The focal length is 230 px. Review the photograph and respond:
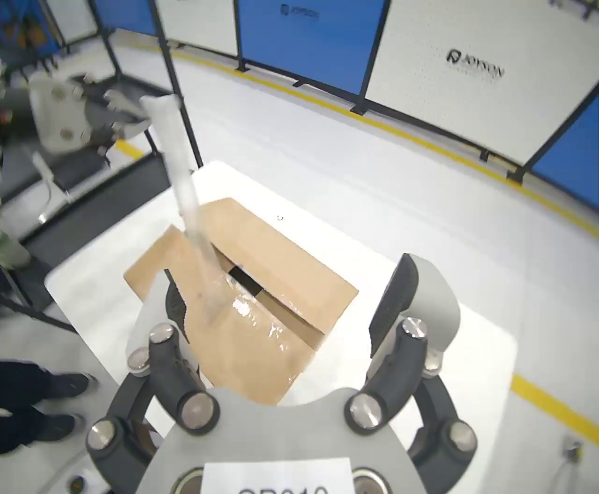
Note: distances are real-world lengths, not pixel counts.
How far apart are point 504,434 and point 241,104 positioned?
2.951 metres

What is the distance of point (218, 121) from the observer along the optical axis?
200.0cm

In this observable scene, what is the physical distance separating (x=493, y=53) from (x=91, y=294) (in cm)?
247.8

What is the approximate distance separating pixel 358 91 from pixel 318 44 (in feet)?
1.821

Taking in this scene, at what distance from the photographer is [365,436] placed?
0.171ft

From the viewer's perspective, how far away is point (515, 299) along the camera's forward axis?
3.906ft

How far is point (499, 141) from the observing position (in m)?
1.675

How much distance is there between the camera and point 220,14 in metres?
2.096

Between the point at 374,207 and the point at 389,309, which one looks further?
the point at 374,207

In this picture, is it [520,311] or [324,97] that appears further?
[324,97]

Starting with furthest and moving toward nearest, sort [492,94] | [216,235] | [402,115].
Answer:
1. [402,115]
2. [492,94]
3. [216,235]

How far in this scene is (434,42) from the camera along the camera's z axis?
147.7 centimetres

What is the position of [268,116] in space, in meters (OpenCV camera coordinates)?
(-0.243, -1.262, 2.079)

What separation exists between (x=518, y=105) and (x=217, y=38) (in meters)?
2.926

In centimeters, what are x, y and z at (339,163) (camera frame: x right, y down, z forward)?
(36.0, -67.6, 175.1)

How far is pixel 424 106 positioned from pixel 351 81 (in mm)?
708

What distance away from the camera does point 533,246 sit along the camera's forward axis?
1.396 meters

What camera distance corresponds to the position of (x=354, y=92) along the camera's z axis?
206.7 cm

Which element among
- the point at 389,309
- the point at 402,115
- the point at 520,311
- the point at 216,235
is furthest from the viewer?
the point at 402,115

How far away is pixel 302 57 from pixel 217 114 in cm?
101.6

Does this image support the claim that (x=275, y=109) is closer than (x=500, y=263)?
No

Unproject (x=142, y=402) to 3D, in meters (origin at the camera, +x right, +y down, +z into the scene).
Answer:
(-0.051, 0.052, 0.075)

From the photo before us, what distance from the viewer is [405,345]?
0.071 metres
